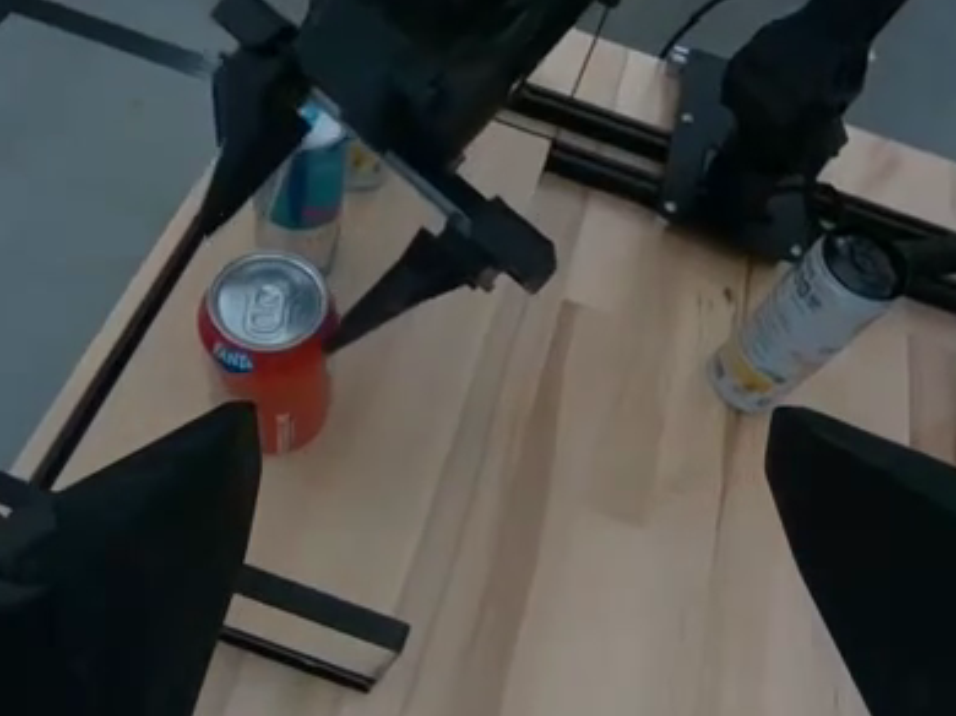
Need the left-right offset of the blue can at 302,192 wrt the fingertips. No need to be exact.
Left by 10 centimeters
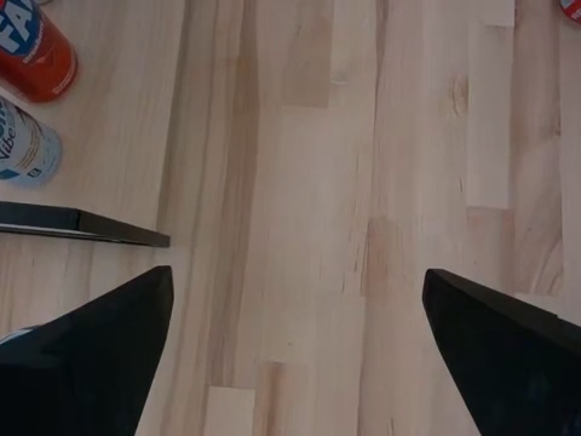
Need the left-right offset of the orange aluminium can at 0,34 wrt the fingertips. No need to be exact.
Left by 19 centimeters
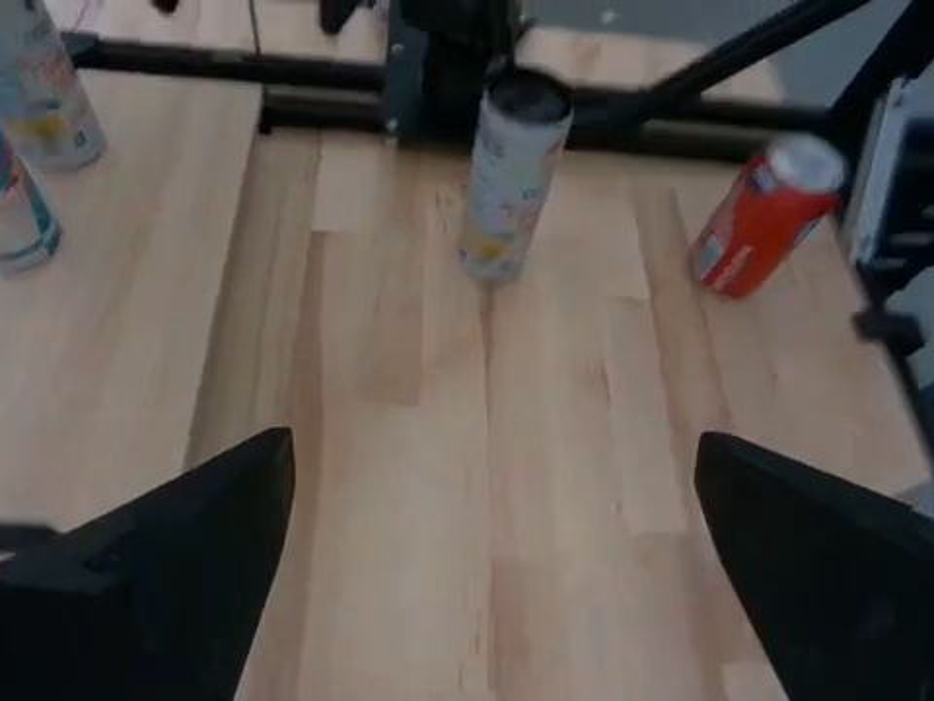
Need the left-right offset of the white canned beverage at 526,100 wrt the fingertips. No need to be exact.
Right by 3 centimeters
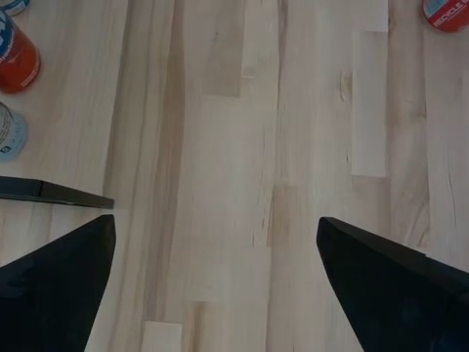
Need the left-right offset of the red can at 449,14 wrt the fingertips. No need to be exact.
Right by 29 centimeters
